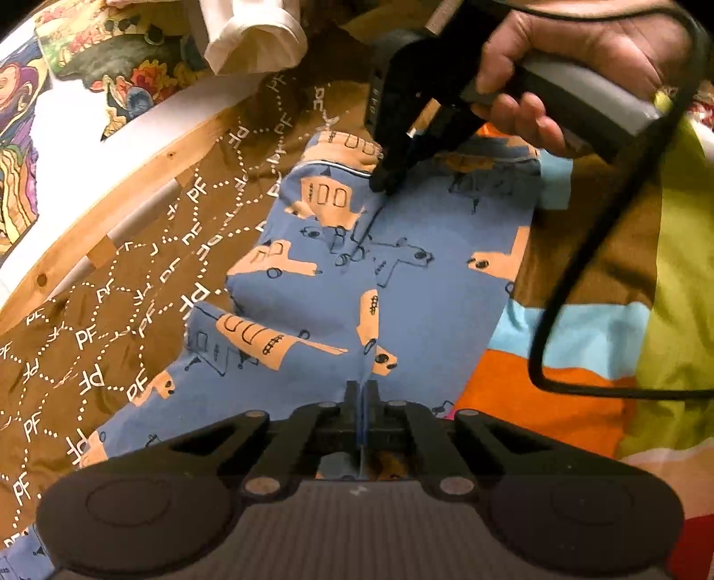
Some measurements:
The scene depth at the pants @ <357, 268> is 23.5 centimetres.
Seen from the camera, pixel <401, 49> lies at a depth of 15.2 centimetres.
A straight line from the pants @ <357, 268> to pixel <535, 418> would be 15.3 centimetres long.
Of pixel <371, 107> and the bed @ <112, 312>, the more remote from the camera is the bed @ <112, 312>.
Of pixel <465, 142> and pixel <276, 374>, the one in front from the camera's view is pixel <276, 374>.
